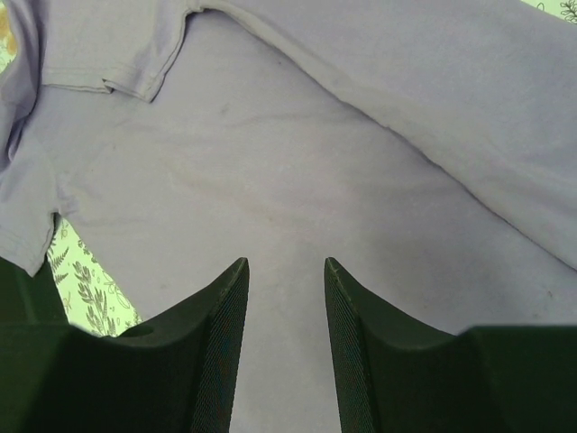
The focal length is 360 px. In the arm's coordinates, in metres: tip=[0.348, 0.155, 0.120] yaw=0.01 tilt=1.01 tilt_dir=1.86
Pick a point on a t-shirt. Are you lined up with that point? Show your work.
T-shirt: pixel (245, 161)
Spot straight below the gripper: (348, 258)
Error right in the image ≈ -0.081 m
Error up in the image ≈ 0.074 m
Image right, in the arm's axes = (cos(yaw), sin(yaw)) = (cos(0.01), sin(0.01)) = (1.000, 0.010)
Image up, in the arm's axes = (-sin(yaw), cos(yaw)) = (-0.010, 1.000)
Move = error right · image right + error up · image up = -0.081 · (1.000, 0.010) + 0.074 · (-0.010, 1.000) = (-0.082, 0.073) m
New position = tip + move = (0.348, 0.155) + (-0.082, 0.073) = (0.266, 0.228) m
Distance to move = √((-0.082)² + 0.073²) = 0.110 m
Lined up (within 0.02 m)? 0.110 ≥ 0.02, so no
